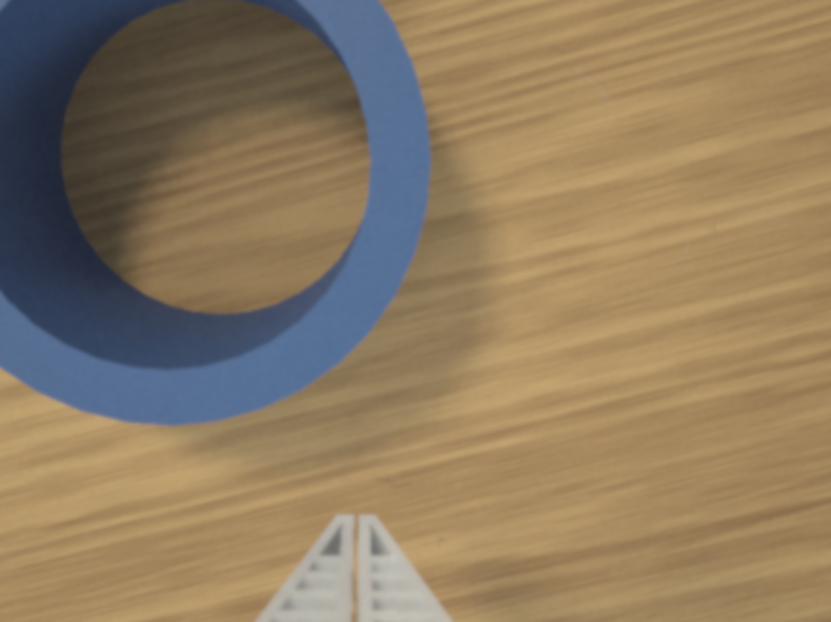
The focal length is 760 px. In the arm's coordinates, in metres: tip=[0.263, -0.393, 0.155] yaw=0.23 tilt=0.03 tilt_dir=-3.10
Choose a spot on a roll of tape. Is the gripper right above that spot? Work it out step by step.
Roll of tape: at (6, 141)
Spot straight below the gripper: (367, 381)
Error right in the picture ~ -0.075 m
Error up in the picture ~ 0.058 m
Picture right, in the arm's axes = (cos(yaw), sin(yaw)) = (cos(0.23), sin(0.23)) = (0.974, 0.228)
Picture up, in the arm's axes = (-sin(yaw), cos(yaw)) = (-0.228, 0.974)
Move = error right * picture right + error up * picture up = -0.075 * (0.974, 0.228) + 0.058 * (-0.228, 0.974) = (-0.086, 0.039) m
Target = tip + move = (0.263, -0.393) + (-0.086, 0.039) = (0.177, -0.354) m
Distance to move = sqrt((-0.086)**2 + 0.039**2) = 0.094 m
Lined up (within 0.02 m)? 0.094 >= 0.02, so no
